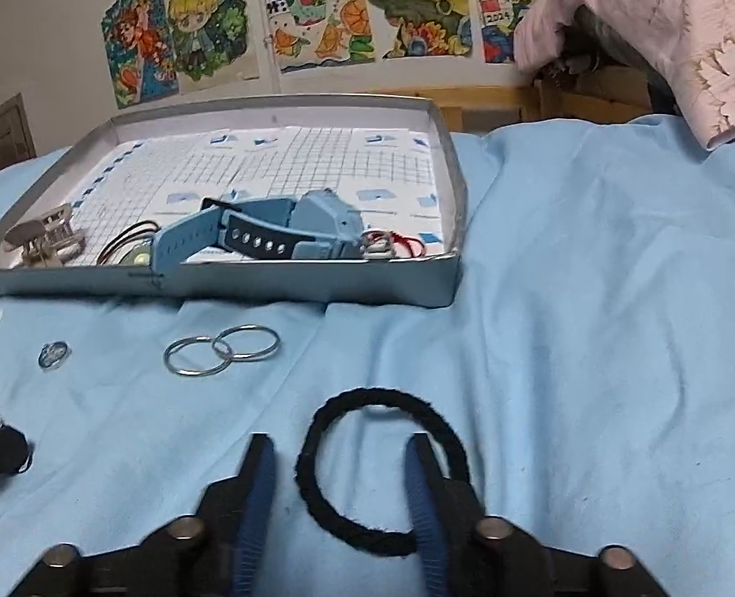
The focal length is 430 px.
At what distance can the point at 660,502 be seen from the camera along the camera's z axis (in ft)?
0.237

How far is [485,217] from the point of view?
0.806 ft

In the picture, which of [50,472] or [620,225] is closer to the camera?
[50,472]

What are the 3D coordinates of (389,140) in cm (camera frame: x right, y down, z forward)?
(2.1, -13.9, 36.1)

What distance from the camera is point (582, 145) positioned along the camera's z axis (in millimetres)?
309

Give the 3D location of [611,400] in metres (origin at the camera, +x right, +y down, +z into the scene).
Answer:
(0.069, 0.027, 0.105)

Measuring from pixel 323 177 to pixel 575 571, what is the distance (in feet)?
0.968

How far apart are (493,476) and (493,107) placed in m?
1.066

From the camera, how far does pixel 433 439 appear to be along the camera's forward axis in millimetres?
120

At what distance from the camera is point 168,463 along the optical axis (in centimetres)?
12.1

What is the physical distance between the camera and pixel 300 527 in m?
0.100

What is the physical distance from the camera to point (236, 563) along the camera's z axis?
0.067m

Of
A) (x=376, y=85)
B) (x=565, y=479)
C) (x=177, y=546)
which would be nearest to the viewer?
(x=177, y=546)

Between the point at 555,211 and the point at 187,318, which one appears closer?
the point at 187,318

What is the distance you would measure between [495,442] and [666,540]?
0.057 m

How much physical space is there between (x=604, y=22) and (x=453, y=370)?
1.809 feet

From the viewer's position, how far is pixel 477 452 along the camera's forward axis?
0.370ft

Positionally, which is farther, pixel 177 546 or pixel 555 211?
pixel 555 211

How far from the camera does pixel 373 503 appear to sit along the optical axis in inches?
4.16

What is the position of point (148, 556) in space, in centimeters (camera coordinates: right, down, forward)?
(-3.9, 4.7, 6.1)

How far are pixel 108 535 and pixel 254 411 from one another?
0.066 metres

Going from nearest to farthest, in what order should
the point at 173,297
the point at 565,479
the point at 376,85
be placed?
the point at 565,479 < the point at 173,297 < the point at 376,85

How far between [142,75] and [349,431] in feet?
4.426
